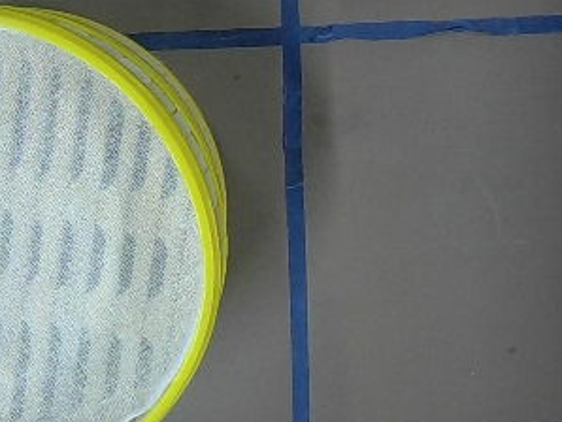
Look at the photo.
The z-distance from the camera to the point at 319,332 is 51.3 centimetres.
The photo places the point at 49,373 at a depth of 42.0 centimetres.
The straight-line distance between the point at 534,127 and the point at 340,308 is 15.0 centimetres.
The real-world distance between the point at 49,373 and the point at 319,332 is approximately 16.1 centimetres.
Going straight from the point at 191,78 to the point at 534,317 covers 24.1 centimetres.
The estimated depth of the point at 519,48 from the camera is 48.4 centimetres.
